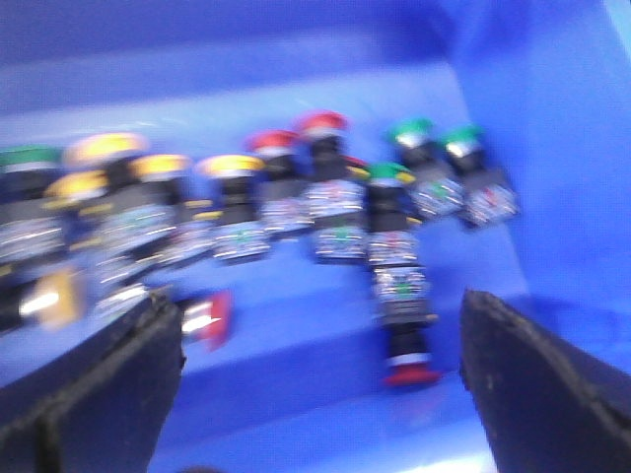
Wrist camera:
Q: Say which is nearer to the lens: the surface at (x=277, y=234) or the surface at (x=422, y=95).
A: The surface at (x=277, y=234) is closer.
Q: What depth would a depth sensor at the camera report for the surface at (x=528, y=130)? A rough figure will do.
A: I'd say 34 centimeters.
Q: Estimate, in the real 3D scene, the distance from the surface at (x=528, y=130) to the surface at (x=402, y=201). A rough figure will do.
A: approx 10 centimeters
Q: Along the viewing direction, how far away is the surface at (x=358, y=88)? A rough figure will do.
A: I'd estimate 40 centimeters.
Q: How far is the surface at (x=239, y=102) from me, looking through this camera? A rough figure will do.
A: Around 39 centimeters.
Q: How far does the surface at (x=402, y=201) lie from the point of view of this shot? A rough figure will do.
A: Estimated at 36 centimeters.
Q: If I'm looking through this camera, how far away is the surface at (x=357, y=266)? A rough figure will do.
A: Close to 36 centimeters.
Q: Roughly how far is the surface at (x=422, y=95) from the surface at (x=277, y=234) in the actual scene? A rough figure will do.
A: 18 centimeters
